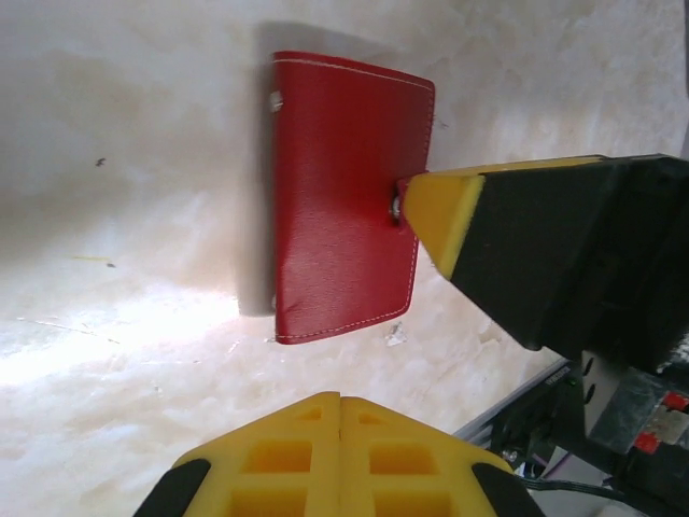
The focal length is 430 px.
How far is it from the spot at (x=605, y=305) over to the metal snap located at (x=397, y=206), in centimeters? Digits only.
8.4
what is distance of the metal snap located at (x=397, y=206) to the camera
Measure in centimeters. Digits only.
17.5
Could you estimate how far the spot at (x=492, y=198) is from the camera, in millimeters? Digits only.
125
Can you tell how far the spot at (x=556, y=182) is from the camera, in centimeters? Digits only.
11.5
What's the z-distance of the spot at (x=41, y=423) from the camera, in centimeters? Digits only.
13.4
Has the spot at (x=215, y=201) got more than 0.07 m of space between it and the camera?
Yes
